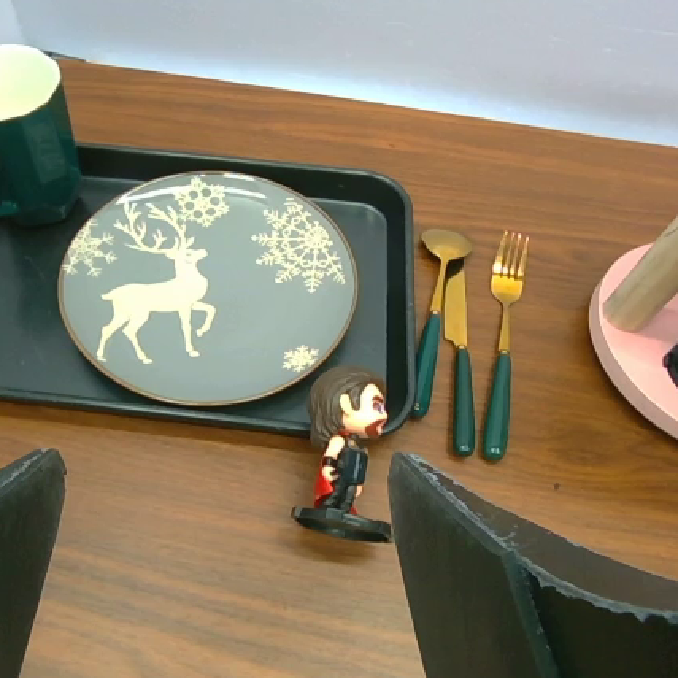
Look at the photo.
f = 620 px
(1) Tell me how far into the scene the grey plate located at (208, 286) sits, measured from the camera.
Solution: 459 mm
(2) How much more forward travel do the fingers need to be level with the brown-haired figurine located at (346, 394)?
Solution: 141 mm
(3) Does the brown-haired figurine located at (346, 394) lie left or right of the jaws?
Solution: right
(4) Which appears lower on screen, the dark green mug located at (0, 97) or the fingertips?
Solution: the fingertips
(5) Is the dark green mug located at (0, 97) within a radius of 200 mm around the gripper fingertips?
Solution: no
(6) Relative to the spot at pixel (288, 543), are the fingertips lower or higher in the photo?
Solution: higher
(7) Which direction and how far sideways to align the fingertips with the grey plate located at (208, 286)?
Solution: left: 28 mm
